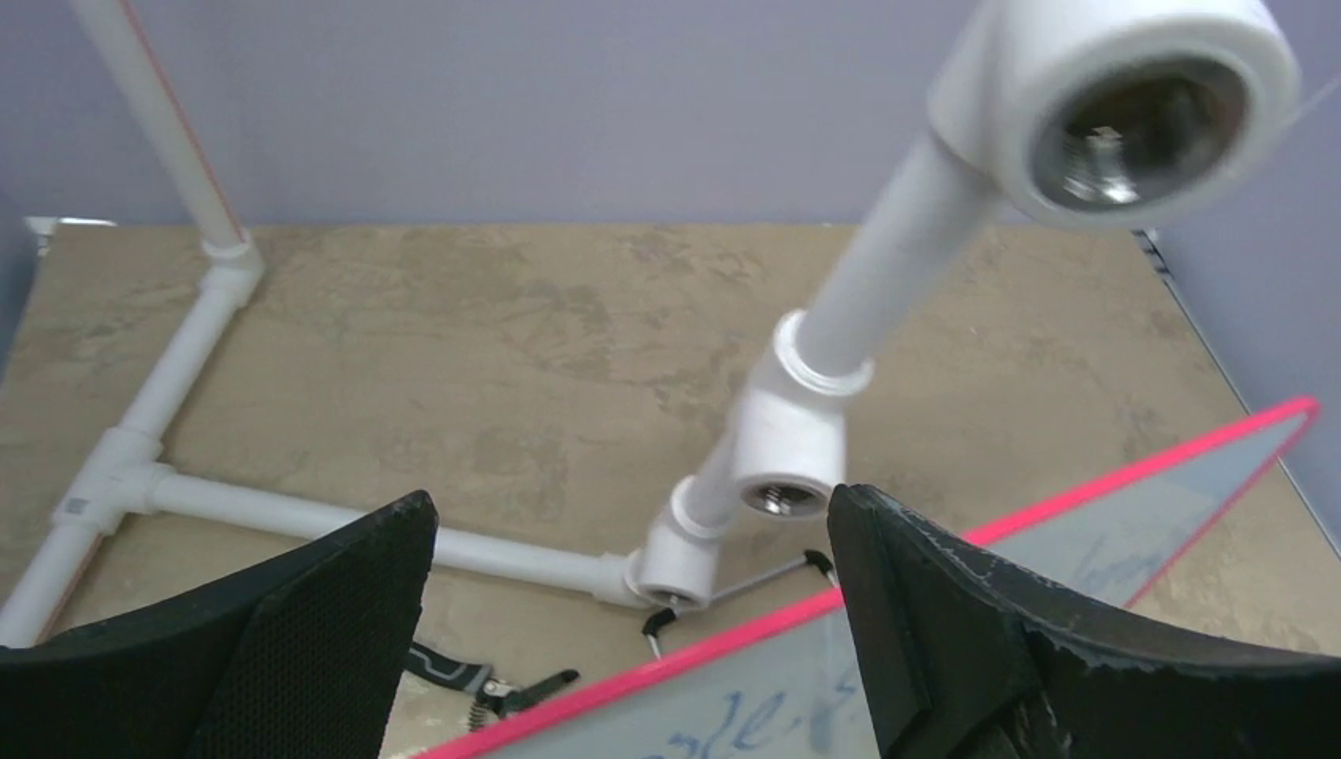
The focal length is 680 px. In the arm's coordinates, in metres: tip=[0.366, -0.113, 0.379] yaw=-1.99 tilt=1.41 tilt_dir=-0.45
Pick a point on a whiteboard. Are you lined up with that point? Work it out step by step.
Whiteboard: at (756, 694)
Spot straight below the gripper: (571, 711)
Error right in the picture ~ 0.054 m
Error up in the picture ~ -0.024 m (as if seen from straight overhead; perspective puts the point's pixel above the landing spot)
Picture right, in the arm's axes = (cos(yaw), sin(yaw)) = (cos(-1.99), sin(-1.99)) = (-0.407, -0.913)
Picture up, in the arm's axes = (-sin(yaw), cos(yaw)) = (0.913, -0.407)
Move = error right * picture right + error up * picture up = 0.054 * (-0.407, -0.913) + (-0.024) * (0.913, -0.407) = (-0.044, -0.040) m
Goal = tip + move = (0.366, -0.113) + (-0.044, -0.040) = (0.322, -0.153) m
Distance to move = sqrt((-0.044)**2 + (-0.040)**2) = 0.059 m
Lined up (within 0.02 m)? 0.059 >= 0.02, so no
